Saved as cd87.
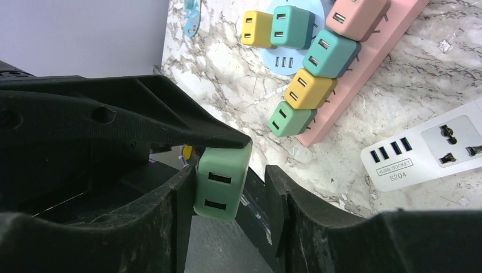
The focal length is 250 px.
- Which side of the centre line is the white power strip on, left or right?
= right
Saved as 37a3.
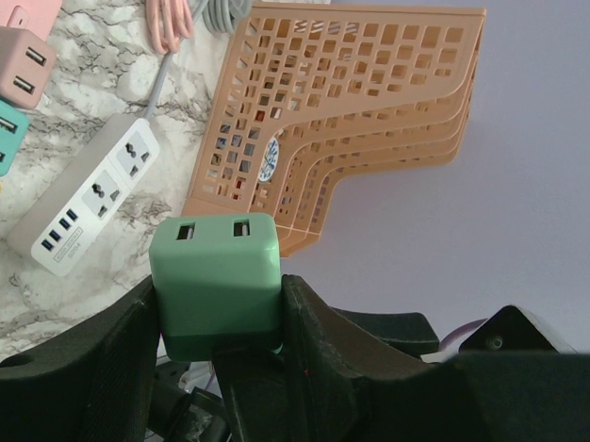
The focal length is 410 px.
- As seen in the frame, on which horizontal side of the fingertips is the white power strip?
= left
